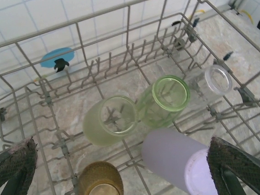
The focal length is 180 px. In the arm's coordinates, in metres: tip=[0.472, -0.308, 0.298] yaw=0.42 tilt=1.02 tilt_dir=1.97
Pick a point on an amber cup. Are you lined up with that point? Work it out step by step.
Amber cup: pixel (100, 179)
Where the gripper would land if it went straight down: (118, 177)
Offset right in the picture ≈ -0.025 m
Offset up in the picture ≈ -0.004 m
Picture right, in the arm's axes = (cos(yaw), sin(yaw)) = (cos(0.42), sin(0.42)) = (0.913, 0.408)
Picture up, in the arm's axes = (-sin(yaw), cos(yaw)) = (-0.408, 0.913)
Move = offset right * picture right + offset up * picture up = -0.025 * (0.913, 0.408) + (-0.004) * (-0.408, 0.913) = (-0.021, -0.014) m
Target = tip + move = (0.472, -0.308) + (-0.021, -0.014) = (0.451, -0.322) m
Distance to move = sqrt((-0.021)^2 + (-0.014)^2) = 0.025 m
Lined up (within 0.02 m)? 0.025 >= 0.02, so no
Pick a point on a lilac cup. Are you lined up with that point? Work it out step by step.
Lilac cup: pixel (175, 157)
Where the gripper would land if it went straight down: (118, 177)
Offset right in the picture ≈ 0.073 m
Offset up in the picture ≈ 0.019 m
Picture right, in the arm's axes = (cos(yaw), sin(yaw)) = (cos(0.42), sin(0.42)) = (0.913, 0.408)
Picture up, in the arm's axes = (-sin(yaw), cos(yaw)) = (-0.408, 0.913)
Move = offset right * picture right + offset up * picture up = 0.073 * (0.913, 0.408) + 0.019 * (-0.408, 0.913) = (0.059, 0.047) m
Target = tip + move = (0.472, -0.308) + (0.059, 0.047) = (0.531, -0.261) m
Distance to move = sqrt(0.059^2 + 0.047^2) = 0.075 m
Lined up (within 0.02 m)? 0.075 >= 0.02, so no
